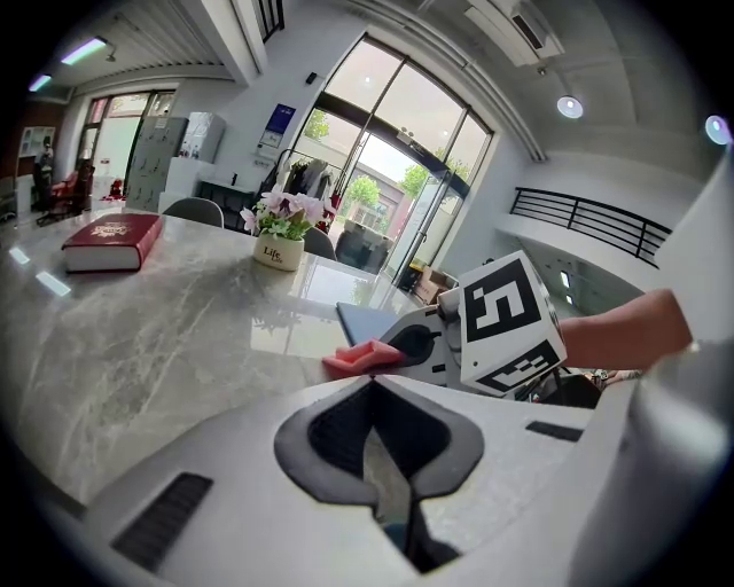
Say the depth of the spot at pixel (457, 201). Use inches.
The spot at pixel (457, 201) sits about 133 inches away.

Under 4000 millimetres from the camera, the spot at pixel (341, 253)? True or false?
True.

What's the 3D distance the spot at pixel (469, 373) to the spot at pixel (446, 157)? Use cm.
Just about 437 centimetres.

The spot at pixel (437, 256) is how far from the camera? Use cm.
Its depth is about 374 centimetres.

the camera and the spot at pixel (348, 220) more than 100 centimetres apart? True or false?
True.

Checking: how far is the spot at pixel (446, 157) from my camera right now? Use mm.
That's 2948 millimetres.

